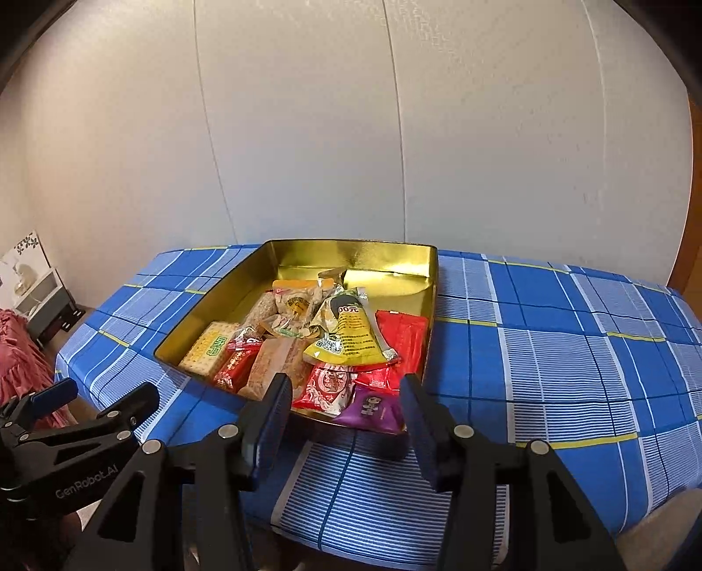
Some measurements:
**Can you tell how far the spot at <328, 388> is from the camera?
[a] 484 millimetres
[b] 1060 millimetres
[c] 2320 millimetres
[d] 221 millimetres**
[d] 221 millimetres

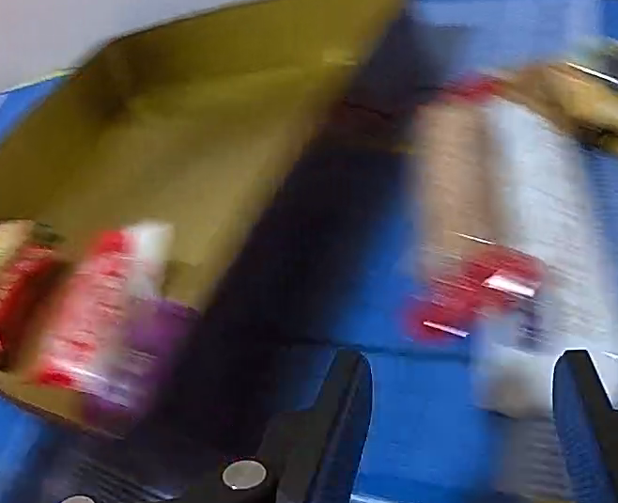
**Can you tell how far the spot at <569, 180> is from the camera?
[a] 290 millimetres
[b] 193 millimetres**
[b] 193 millimetres

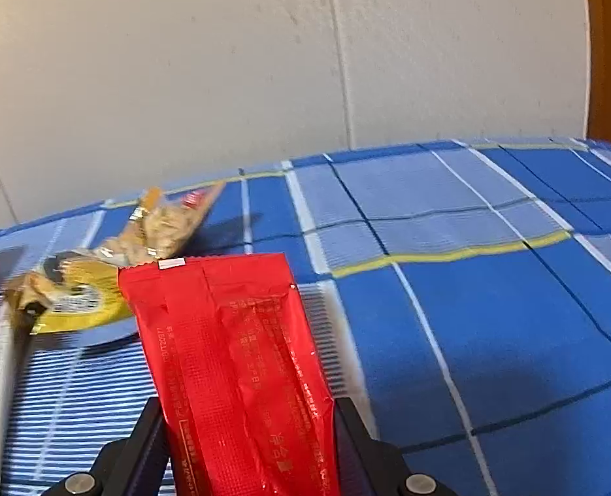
**Can you tell how far the spot at <584, 297> is from the camera?
[a] 178 millimetres
[b] 116 millimetres**
[a] 178 millimetres

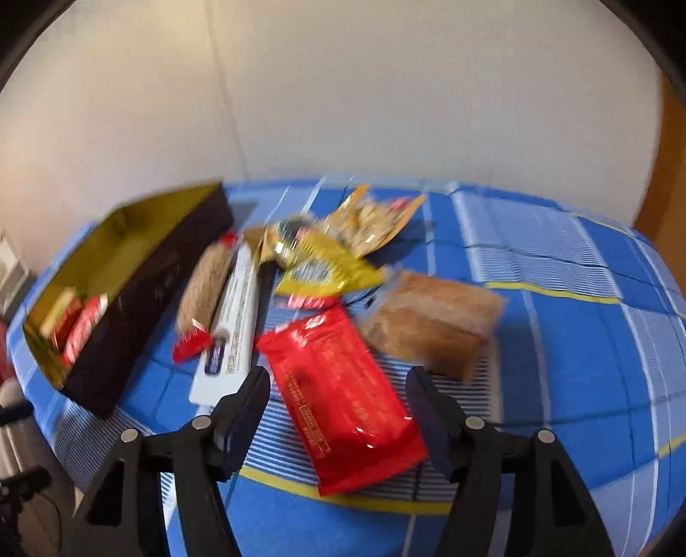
**Can you tell how far the spot at <295, 332> is from the camera?
[a] 286 millimetres
[b] 535 millimetres
[c] 1002 millimetres
[d] 152 millimetres**
[d] 152 millimetres

